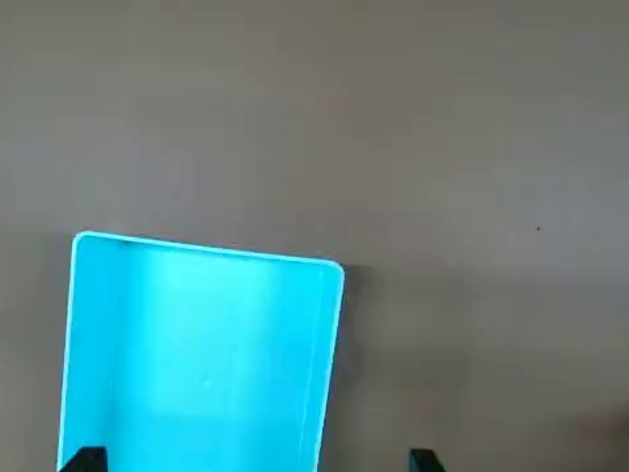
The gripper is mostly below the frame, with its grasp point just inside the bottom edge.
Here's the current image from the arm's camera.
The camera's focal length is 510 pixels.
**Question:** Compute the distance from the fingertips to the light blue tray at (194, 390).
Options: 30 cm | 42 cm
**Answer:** 42 cm

